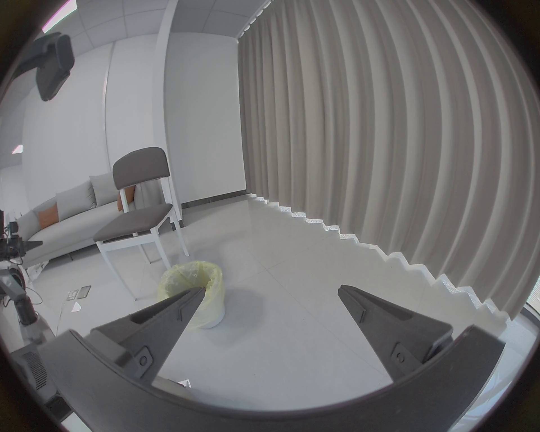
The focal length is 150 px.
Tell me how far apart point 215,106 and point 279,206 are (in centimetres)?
187.8

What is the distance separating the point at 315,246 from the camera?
1062 mm

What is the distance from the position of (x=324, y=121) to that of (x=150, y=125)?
64.33 inches

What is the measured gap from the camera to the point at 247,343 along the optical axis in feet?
1.54

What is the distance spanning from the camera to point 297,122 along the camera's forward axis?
4.144ft

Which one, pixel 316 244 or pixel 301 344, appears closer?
pixel 301 344

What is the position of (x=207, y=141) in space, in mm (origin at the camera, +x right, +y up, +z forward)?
(-957, 1151, 2006)

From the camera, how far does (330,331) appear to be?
0.48 metres

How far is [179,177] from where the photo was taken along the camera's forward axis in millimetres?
1947

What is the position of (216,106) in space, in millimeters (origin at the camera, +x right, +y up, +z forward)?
(-835, 1723, 1893)

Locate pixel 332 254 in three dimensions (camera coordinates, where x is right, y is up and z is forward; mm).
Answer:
(443, -272, 952)

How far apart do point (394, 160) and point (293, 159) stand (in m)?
0.92

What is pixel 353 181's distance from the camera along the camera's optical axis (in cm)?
96.0

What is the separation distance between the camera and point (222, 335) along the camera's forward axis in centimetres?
49.8

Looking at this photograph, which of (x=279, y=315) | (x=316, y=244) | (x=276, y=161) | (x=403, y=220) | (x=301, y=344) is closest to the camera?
(x=301, y=344)

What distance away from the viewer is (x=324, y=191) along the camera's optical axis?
4.180 feet

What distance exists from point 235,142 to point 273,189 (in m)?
1.13

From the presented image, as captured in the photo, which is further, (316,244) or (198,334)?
(316,244)

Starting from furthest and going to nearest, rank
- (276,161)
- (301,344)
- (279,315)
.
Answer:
1. (276,161)
2. (279,315)
3. (301,344)

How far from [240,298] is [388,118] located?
1.34 metres

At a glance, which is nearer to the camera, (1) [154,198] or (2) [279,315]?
(2) [279,315]

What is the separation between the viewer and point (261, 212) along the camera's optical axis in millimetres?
1780

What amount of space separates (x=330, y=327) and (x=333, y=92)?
4.864 ft
